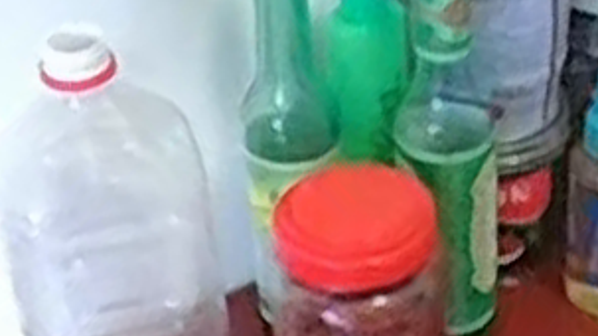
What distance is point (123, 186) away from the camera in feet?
2.198

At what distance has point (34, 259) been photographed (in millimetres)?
643

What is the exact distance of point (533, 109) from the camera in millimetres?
724

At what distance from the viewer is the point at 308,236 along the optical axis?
63.5 centimetres

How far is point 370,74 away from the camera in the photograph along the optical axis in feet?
2.272

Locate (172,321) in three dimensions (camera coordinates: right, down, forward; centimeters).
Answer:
(-5.5, 6.7, 64.7)

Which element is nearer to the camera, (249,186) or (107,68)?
(107,68)

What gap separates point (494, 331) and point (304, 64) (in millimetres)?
192

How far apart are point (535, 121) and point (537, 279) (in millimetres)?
87

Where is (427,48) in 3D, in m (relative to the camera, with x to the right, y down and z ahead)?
(0.058, -0.054, 0.652)

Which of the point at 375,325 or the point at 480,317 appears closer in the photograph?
the point at 375,325

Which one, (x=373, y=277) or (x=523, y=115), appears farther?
(x=523, y=115)

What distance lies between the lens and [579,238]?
73.6 centimetres

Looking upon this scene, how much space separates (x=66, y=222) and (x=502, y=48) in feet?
0.721

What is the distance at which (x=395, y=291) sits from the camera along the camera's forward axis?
64.1cm

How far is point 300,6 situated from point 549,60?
133mm

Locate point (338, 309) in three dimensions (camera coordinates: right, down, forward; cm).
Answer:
(1.7, 6.2, 64.0)

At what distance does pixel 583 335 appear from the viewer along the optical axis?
2.539ft

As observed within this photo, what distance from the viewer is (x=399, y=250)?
2.087ft

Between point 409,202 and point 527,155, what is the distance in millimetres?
115

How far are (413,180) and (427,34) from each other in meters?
0.066
